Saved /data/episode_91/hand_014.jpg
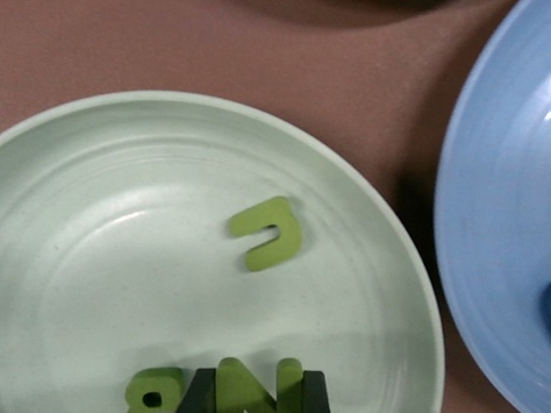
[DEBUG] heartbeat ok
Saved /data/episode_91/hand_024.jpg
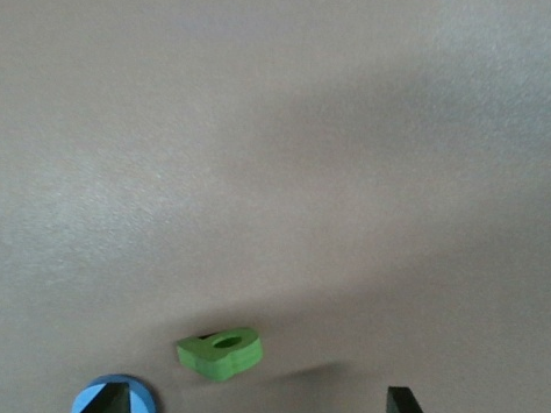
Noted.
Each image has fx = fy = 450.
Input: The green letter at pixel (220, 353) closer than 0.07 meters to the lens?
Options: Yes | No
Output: No
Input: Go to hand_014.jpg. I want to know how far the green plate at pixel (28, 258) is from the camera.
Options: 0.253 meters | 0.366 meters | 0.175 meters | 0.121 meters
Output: 0.175 meters
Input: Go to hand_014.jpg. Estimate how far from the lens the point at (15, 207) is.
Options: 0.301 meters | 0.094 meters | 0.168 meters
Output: 0.168 meters
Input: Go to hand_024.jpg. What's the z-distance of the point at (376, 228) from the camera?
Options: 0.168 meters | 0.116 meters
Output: 0.168 meters
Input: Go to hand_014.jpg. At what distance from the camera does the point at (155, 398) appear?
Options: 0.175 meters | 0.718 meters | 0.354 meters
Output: 0.175 meters
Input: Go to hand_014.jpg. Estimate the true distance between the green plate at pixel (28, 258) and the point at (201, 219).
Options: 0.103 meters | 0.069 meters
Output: 0.069 meters
